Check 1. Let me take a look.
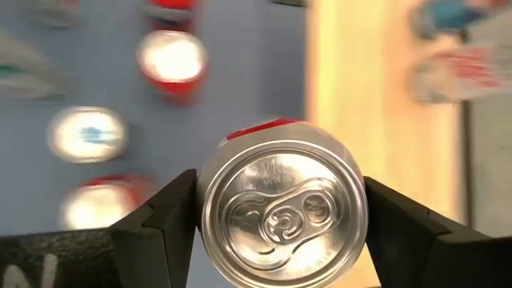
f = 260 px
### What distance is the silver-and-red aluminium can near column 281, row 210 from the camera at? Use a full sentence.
The camera sees the silver-and-red aluminium can near column 281, row 210 at a depth of 88 millimeters.

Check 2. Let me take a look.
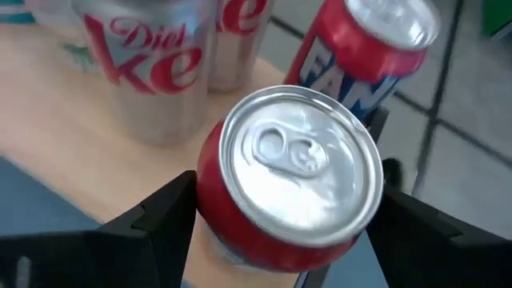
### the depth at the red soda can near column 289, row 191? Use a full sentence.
The distance from the camera to the red soda can near column 289, row 191 comes out to 76 millimeters.

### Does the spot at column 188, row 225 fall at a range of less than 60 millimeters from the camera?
no

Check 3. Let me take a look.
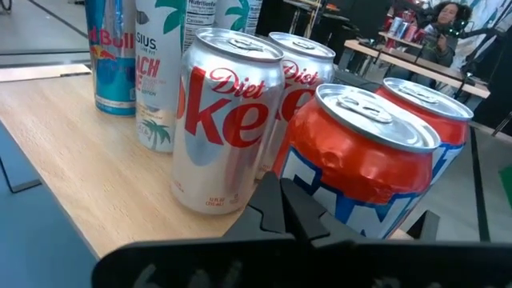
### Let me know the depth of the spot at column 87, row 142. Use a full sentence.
The z-distance from the camera to the spot at column 87, row 142 is 228 millimeters.

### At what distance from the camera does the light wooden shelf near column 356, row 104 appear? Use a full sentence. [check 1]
Judging by eye, the light wooden shelf near column 356, row 104 is 296 millimeters from the camera.

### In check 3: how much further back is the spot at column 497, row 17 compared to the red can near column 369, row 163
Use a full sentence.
The spot at column 497, row 17 is more remote from the camera than the red can near column 369, row 163 by 2506 millimeters.

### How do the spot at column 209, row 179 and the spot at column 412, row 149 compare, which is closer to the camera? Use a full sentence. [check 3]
The spot at column 209, row 179 and the spot at column 412, row 149 differ in depth, and the closer of them is the spot at column 412, row 149.

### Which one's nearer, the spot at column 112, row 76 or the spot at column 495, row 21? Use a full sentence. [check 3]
Checking the spot at column 112, row 76 against the spot at column 495, row 21, the one with less depth is the spot at column 112, row 76.

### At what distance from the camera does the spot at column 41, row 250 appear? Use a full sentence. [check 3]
Measured from the camera, the spot at column 41, row 250 is 288 millimeters away.

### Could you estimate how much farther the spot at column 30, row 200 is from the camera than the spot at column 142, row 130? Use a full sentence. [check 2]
The depth gap between the spot at column 142, row 130 and the farther spot at column 30, row 200 is 114 millimeters.

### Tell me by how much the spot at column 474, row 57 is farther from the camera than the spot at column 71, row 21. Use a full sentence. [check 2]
Seen from the camera, the spot at column 474, row 57 lies further off than the spot at column 71, row 21 by about 1482 millimeters.

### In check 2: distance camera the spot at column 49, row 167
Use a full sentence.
From the lens, the spot at column 49, row 167 is about 178 millimeters away.

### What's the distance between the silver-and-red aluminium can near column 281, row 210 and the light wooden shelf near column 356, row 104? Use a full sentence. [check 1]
The distance of the silver-and-red aluminium can near column 281, row 210 from the light wooden shelf near column 356, row 104 is about 242 millimeters.

